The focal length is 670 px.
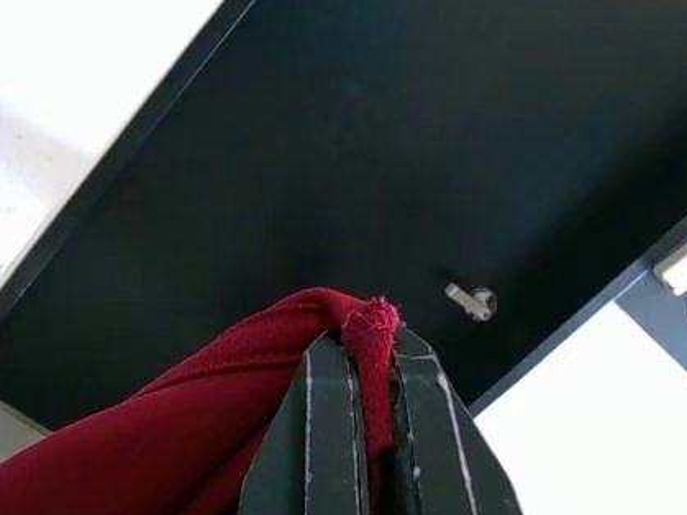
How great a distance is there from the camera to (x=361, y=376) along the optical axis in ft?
0.288

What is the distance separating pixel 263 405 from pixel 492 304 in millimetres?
1185

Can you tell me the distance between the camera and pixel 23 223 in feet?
3.246

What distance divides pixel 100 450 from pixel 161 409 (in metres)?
0.011

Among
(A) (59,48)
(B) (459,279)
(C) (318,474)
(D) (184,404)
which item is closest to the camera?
(C) (318,474)

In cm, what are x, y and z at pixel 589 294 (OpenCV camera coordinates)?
(43.2, 6.4, 119.3)

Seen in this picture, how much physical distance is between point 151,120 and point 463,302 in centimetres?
63.2

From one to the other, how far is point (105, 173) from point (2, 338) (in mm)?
416

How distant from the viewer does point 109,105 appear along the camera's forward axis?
94.7 cm

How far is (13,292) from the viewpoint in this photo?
100.9 cm

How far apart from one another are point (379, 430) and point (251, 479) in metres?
0.017

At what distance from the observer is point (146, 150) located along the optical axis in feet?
3.512

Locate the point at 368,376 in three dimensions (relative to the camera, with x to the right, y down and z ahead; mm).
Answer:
(3, 15, 87)

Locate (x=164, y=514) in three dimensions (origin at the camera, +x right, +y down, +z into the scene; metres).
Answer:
(-0.026, 0.038, 0.098)

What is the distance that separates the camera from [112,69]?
93.0 cm

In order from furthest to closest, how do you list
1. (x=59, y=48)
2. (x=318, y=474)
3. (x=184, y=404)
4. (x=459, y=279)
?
(x=459, y=279) > (x=59, y=48) > (x=184, y=404) > (x=318, y=474)

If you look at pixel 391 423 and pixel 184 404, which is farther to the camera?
pixel 184 404

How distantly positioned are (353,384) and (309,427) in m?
0.011

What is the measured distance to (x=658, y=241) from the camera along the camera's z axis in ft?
3.843

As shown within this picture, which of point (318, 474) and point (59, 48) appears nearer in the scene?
point (318, 474)

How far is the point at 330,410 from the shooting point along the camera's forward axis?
0.080m

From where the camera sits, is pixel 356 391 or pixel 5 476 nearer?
pixel 356 391

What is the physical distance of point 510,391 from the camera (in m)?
1.283
